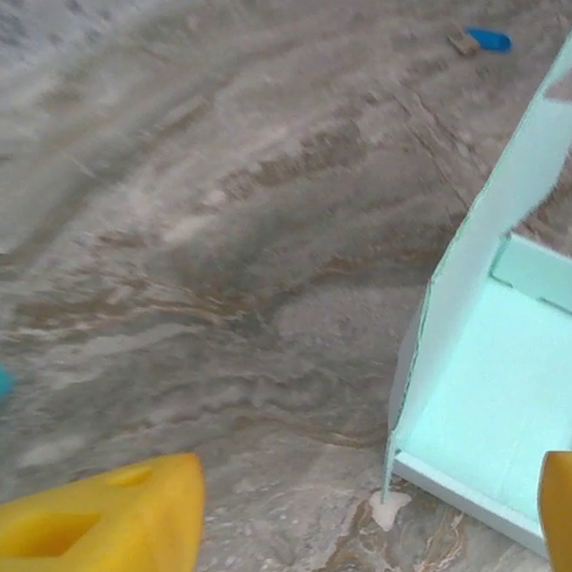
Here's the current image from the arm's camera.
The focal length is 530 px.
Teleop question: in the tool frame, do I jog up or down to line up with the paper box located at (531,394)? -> down
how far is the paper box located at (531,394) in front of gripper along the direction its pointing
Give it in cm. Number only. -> 18.7
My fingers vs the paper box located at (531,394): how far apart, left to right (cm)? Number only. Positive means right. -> +9.7
